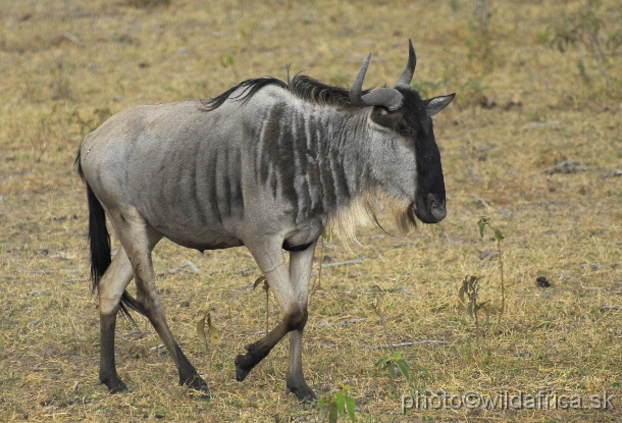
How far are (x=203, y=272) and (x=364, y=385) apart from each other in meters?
4.02

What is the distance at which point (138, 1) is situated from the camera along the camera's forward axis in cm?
3244

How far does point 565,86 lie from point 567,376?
14.0 metres

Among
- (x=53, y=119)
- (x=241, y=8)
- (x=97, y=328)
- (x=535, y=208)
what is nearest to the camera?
(x=97, y=328)

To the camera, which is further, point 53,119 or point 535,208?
point 53,119

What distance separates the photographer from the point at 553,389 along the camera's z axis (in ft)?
30.6

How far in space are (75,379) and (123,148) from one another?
1.32m

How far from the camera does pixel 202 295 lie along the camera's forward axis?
12827 mm

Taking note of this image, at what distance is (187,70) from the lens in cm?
2542

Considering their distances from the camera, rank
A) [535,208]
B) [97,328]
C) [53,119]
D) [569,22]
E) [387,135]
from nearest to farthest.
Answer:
[387,135], [97,328], [535,208], [53,119], [569,22]

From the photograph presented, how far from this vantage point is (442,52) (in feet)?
87.0

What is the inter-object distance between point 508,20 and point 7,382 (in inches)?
800

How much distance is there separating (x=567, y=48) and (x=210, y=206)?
56.4ft

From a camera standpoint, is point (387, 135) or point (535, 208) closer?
point (387, 135)

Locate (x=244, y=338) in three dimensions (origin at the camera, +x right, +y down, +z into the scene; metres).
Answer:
(-0.41, 0.79, 11.37)

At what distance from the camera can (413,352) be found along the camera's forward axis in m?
10.8

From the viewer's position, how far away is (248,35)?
28.0m

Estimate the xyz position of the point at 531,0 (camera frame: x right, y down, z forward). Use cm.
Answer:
(385, -368, 3213)

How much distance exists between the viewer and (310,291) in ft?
42.2

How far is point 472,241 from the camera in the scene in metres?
14.7

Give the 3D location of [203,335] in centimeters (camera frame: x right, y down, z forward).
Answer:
(-60, 69, 1020)

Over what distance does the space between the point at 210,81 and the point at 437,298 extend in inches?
486

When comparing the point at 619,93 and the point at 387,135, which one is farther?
the point at 619,93
